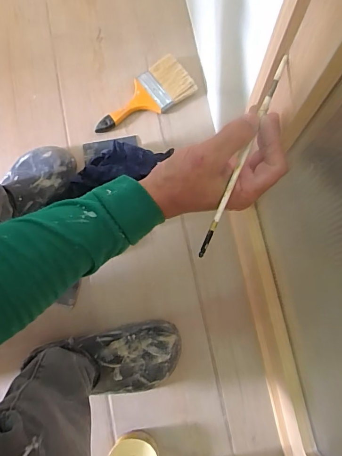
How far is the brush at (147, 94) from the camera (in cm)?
76.1
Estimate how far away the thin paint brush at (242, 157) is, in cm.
32.3
